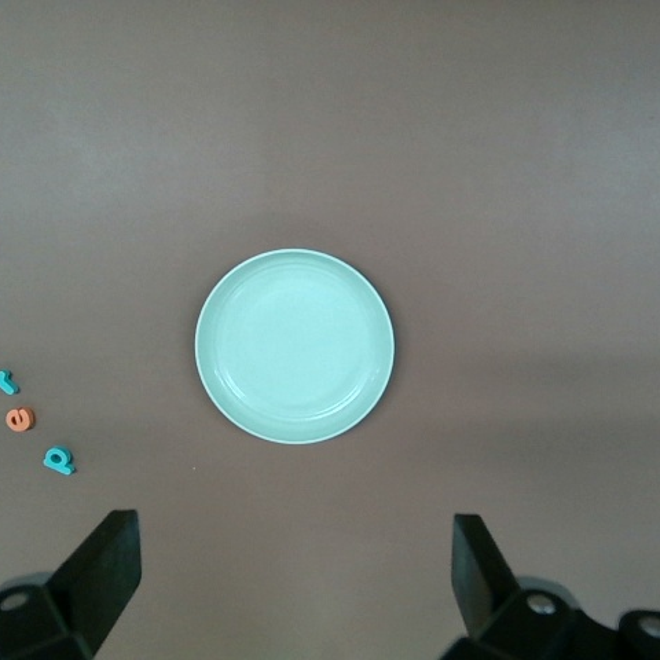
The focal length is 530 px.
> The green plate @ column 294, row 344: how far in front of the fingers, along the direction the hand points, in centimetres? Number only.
39.0
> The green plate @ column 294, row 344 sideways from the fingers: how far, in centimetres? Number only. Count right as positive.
-2.8
